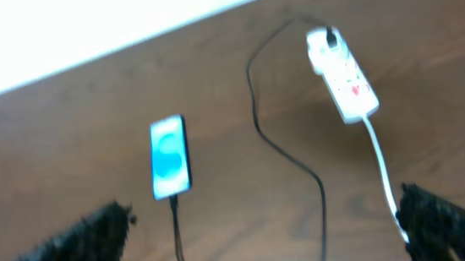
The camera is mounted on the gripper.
### How much farther forward along the gripper's pointing direction is the phone than the fingertips (cm)?
about 35.5 centimetres

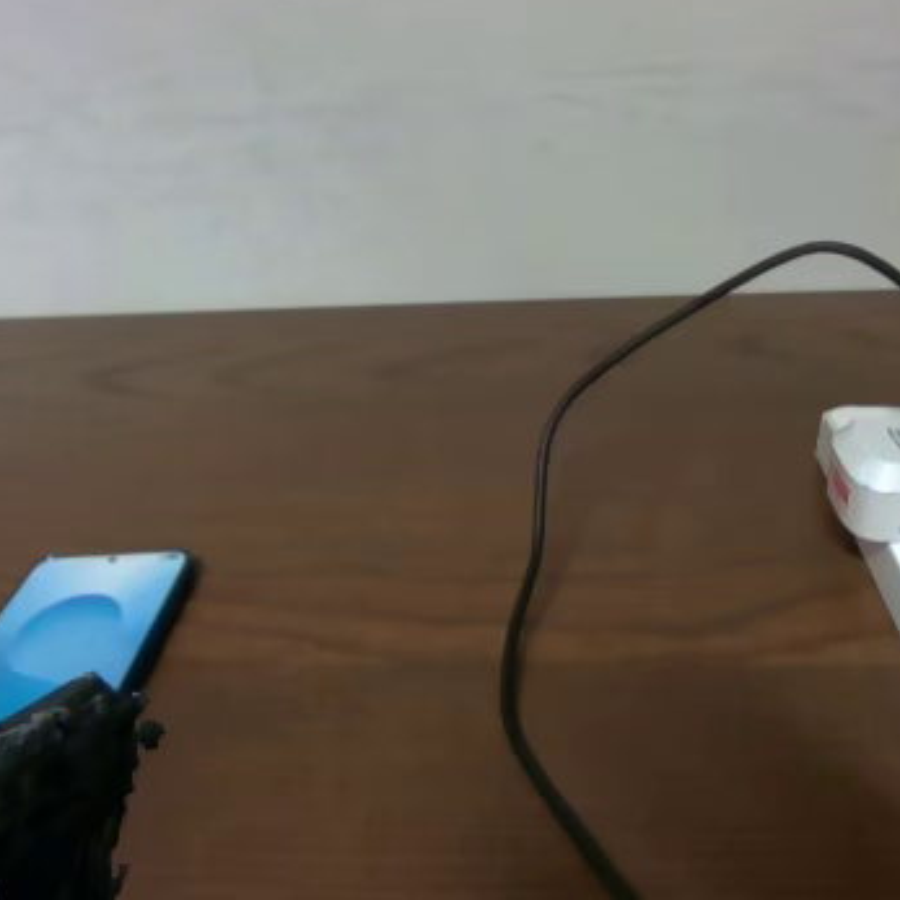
### How much farther forward along the gripper's pointing direction is the phone than the fingertips (cm)?
about 20.6 centimetres

